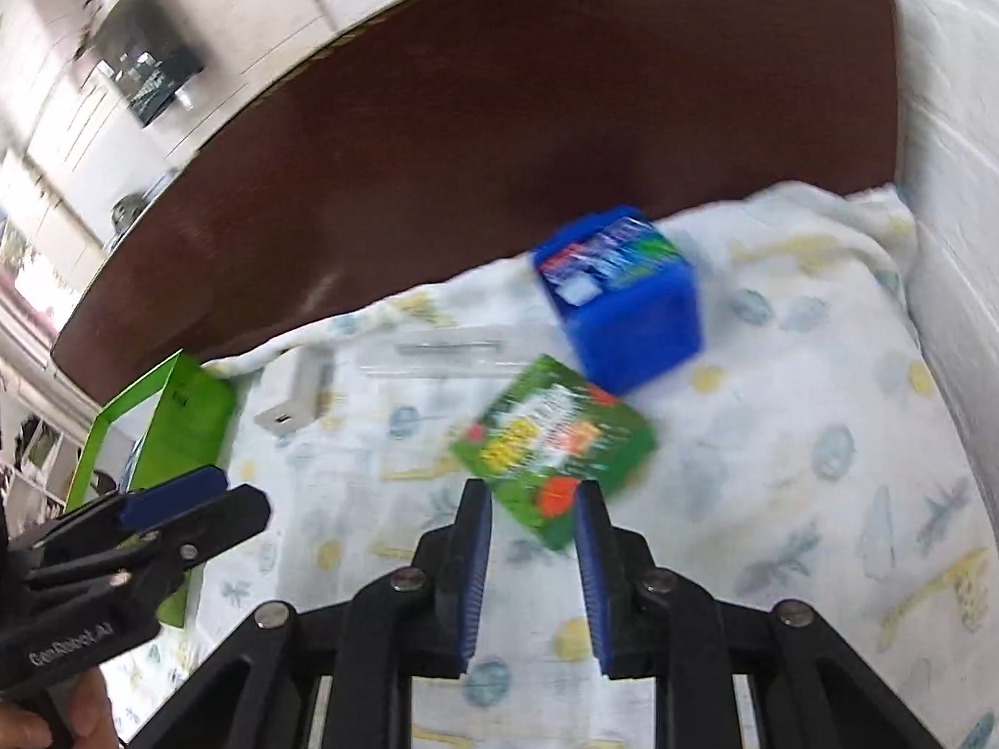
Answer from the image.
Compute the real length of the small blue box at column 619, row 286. 2.6in
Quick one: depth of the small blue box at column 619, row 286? 5.5in
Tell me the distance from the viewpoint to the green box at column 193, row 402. 10.4in
